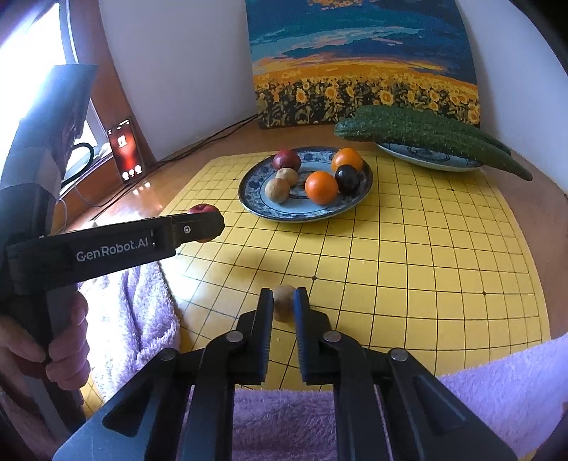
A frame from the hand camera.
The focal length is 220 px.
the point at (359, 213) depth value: 0.197 m
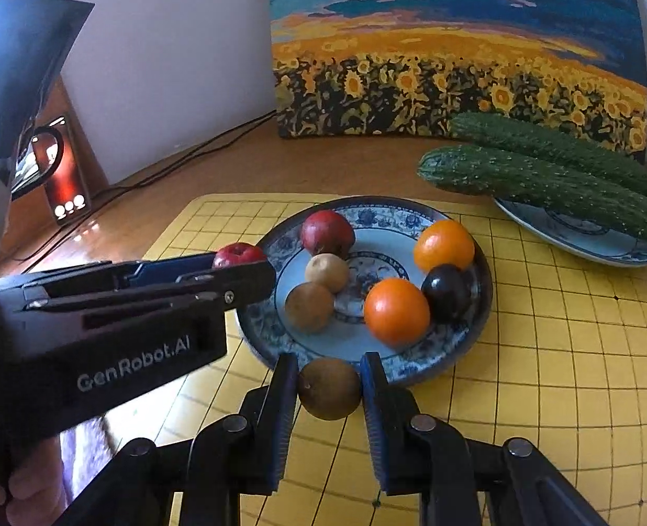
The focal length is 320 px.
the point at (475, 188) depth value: 0.192 m
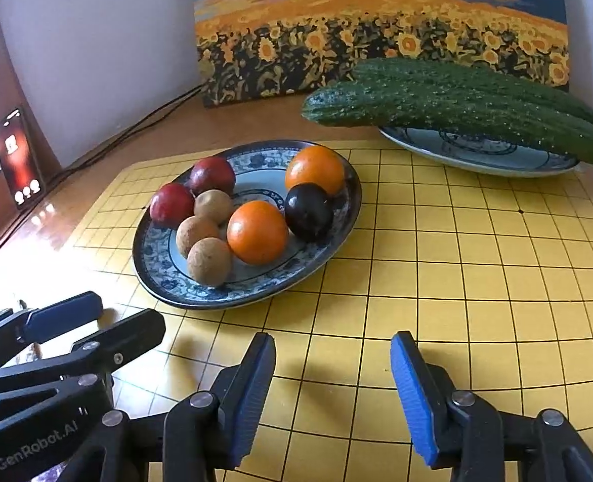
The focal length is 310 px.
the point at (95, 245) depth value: 0.224 m
